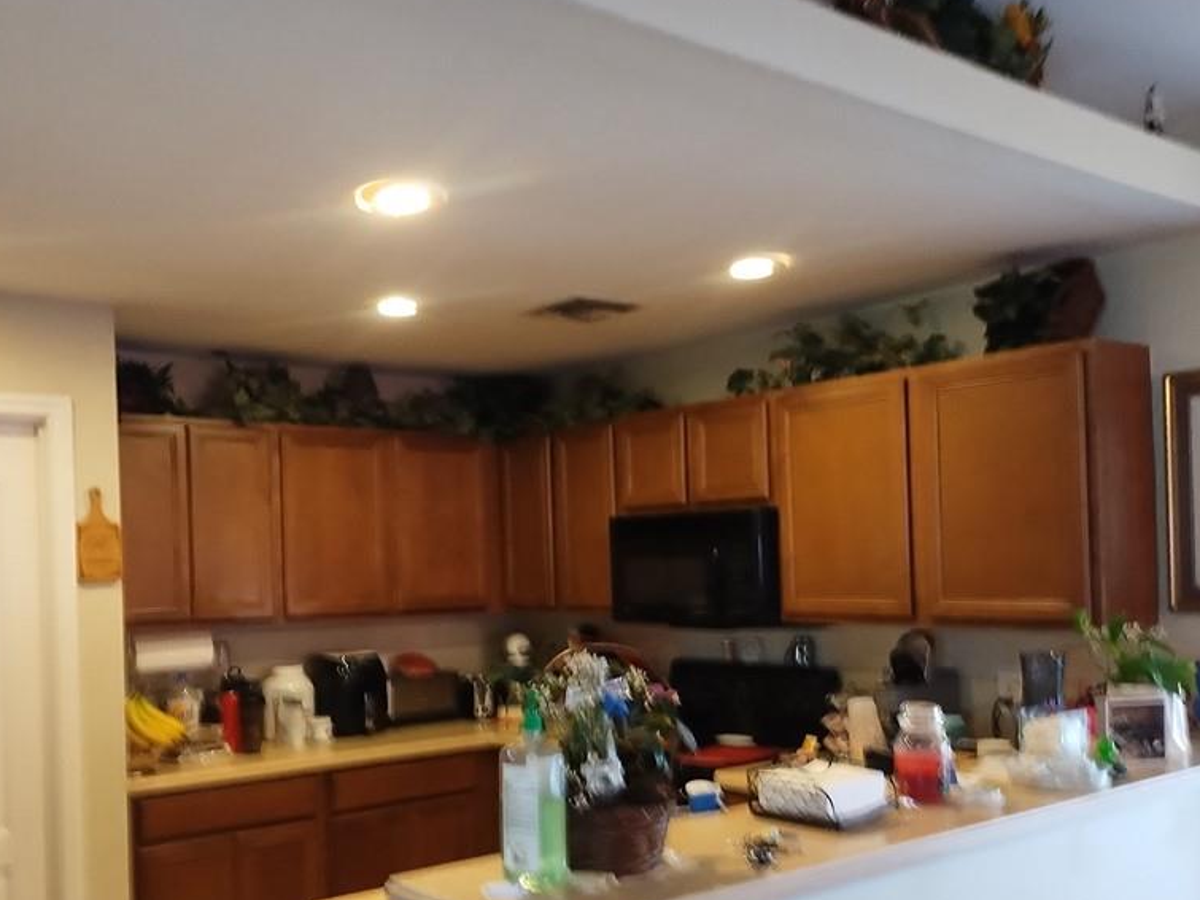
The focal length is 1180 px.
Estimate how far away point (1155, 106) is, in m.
2.660
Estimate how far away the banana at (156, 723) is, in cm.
413.7
